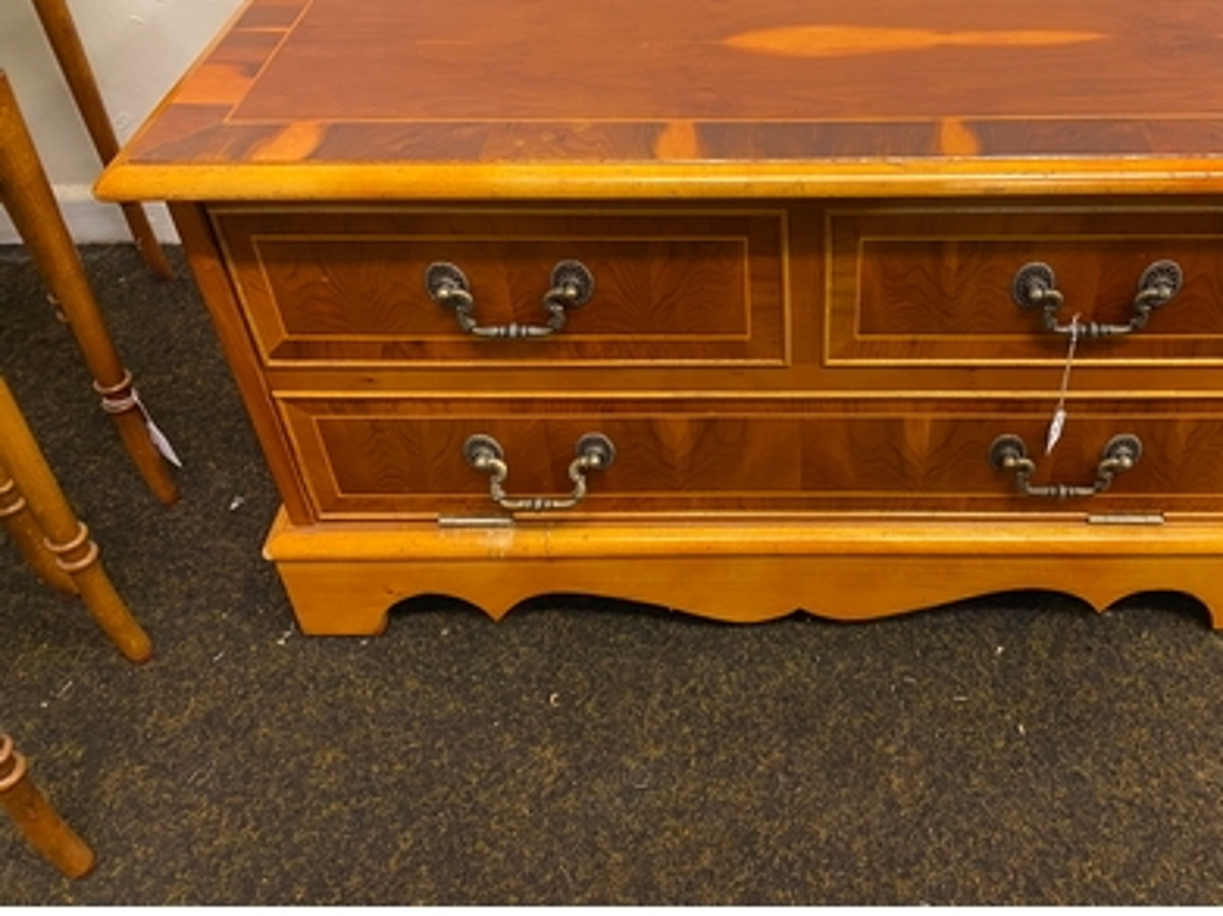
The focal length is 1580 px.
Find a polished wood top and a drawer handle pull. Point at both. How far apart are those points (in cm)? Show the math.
Polished wood top: pixel (799, 42), depth ≈ 108.2 cm
Drawer handle pull: pixel (555, 298), depth ≈ 103.7 cm
Gap in the image plane ≈ 23.9 cm
Depth gap = 108.2 - 103.7 = 4.5 cm
Total distance = √(gap in the image plane² + depth gap²) = √(23.9² + 4.5²) = 24.3 cm
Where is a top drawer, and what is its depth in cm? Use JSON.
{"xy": [514, 282], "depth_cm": 104.3}
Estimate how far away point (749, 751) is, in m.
1.168
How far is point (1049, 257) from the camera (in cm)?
103.2
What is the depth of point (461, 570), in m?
1.203
